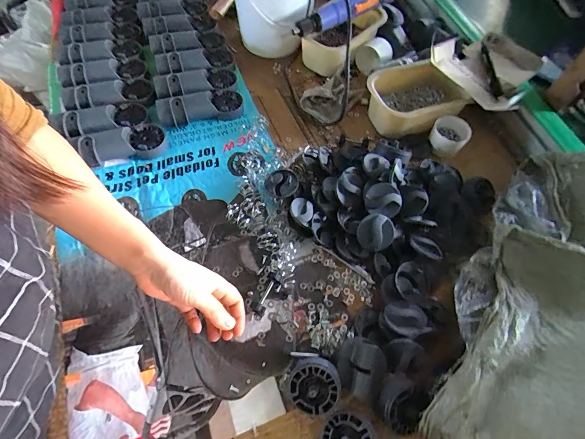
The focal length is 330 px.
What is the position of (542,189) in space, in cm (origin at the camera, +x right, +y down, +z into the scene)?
(39.6, -4.8, 52.7)

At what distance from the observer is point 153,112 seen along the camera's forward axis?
0.630 metres

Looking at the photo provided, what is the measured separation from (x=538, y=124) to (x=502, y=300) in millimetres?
346

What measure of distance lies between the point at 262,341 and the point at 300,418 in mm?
106

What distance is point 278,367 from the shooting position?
0.448m

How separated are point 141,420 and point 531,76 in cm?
87.6

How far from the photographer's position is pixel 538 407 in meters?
0.347

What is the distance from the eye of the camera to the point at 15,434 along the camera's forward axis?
29.8 centimetres

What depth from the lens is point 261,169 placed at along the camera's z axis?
59.2cm

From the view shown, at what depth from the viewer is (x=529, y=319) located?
0.400 metres

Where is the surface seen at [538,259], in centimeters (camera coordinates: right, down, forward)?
(33.8, 5.4, 45.6)

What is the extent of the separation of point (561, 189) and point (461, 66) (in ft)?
1.056

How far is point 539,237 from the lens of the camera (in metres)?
0.457

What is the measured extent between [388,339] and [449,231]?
8.47 inches

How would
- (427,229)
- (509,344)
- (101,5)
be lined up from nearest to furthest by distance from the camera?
(509,344)
(427,229)
(101,5)

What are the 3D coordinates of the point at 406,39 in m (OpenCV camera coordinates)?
(0.254, -0.399, 0.739)

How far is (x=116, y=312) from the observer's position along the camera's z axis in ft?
1.563

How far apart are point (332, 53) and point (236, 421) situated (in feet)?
2.108

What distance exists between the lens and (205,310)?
0.355 m

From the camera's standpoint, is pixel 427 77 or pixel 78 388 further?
pixel 427 77

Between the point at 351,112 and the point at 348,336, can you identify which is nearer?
the point at 348,336

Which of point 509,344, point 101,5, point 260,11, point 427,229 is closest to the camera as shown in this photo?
point 509,344

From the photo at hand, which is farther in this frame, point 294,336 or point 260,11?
point 260,11
